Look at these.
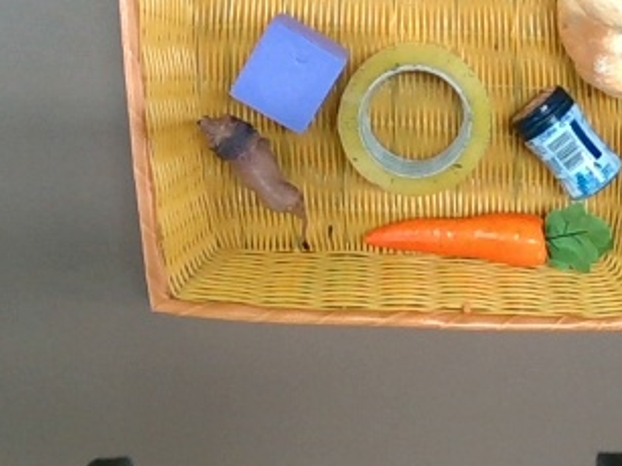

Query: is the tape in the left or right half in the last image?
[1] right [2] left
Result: [1] right
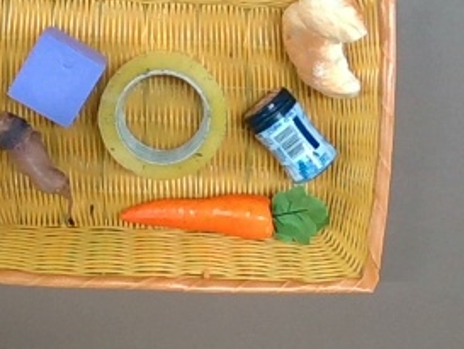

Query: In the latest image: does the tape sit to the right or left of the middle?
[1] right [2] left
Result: [2] left
